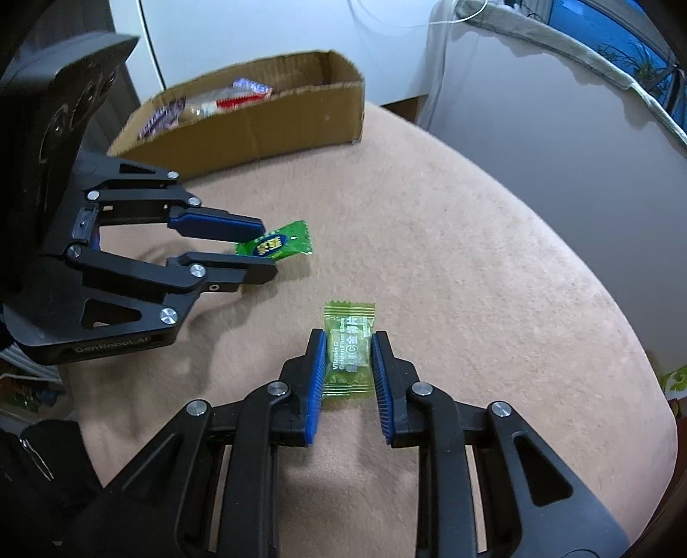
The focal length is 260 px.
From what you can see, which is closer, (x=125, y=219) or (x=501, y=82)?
(x=125, y=219)

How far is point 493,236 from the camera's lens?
0.578 ft

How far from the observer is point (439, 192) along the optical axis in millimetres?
198

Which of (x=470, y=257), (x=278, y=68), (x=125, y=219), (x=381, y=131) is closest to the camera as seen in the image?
(x=125, y=219)

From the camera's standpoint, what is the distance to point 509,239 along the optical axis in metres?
0.175

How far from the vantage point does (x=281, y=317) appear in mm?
148

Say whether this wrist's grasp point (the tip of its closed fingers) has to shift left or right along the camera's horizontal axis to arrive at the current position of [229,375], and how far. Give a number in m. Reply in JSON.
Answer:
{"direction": "left", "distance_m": 0.066}

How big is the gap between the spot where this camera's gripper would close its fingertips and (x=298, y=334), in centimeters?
3.1

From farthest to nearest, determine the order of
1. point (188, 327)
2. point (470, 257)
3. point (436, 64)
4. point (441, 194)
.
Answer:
point (436, 64), point (441, 194), point (470, 257), point (188, 327)

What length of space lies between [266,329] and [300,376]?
0.065m

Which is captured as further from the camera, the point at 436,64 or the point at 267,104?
the point at 436,64

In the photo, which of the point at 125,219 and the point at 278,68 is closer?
the point at 125,219

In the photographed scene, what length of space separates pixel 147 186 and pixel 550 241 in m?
0.297

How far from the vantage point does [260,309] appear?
0.150 meters

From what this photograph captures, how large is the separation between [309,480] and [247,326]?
94mm

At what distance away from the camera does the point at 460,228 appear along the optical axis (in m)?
0.180

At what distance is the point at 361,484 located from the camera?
101 millimetres

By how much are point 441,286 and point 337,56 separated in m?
0.288

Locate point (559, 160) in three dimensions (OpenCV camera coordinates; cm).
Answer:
(47.7, -24.7, 40.5)

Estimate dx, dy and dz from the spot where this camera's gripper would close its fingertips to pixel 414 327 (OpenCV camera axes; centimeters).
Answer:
(3.8, -0.5, 1.5)

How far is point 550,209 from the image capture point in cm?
49.3

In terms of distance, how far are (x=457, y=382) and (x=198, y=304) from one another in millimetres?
162

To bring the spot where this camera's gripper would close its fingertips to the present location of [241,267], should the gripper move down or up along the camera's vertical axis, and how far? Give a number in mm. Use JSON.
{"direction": "up", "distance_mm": 39}

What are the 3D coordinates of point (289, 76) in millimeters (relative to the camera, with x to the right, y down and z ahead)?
(-76, -264, 281)

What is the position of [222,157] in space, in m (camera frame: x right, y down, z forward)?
(-0.111, -0.103, 0.205)

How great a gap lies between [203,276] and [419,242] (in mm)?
134

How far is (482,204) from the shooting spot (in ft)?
0.631
